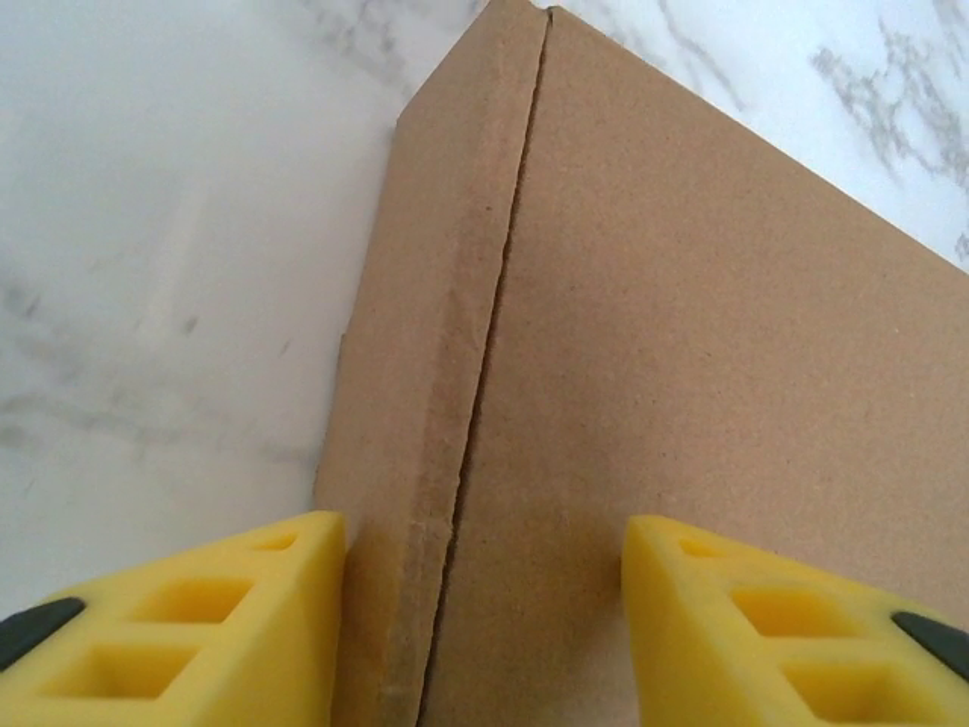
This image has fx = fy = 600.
Looking at the gripper, is the cardboard at pixel (624, 314) off to its left or its right? Answer in a sentence. -> Relative to my fingers, the cardboard at pixel (624, 314) is on my right.
how far forward along the gripper's pointing direction is the cardboard at pixel (624, 314) relative to the finger tips
Round it. Answer in a sentence. -> The approach depth from the fingertips to the cardboard at pixel (624, 314) is about 1 inch.
